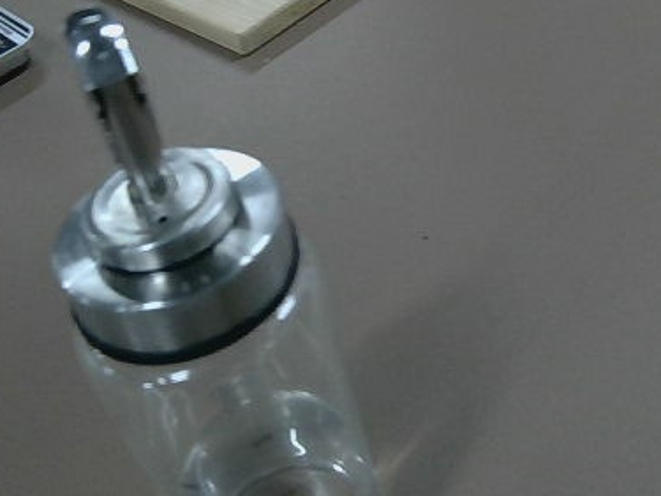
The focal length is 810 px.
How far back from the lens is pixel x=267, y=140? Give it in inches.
18.0
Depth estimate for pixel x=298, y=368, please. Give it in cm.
19.1
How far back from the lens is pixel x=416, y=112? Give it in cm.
44.7
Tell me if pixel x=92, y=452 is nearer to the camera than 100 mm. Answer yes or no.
No
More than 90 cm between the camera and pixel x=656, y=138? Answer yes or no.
No
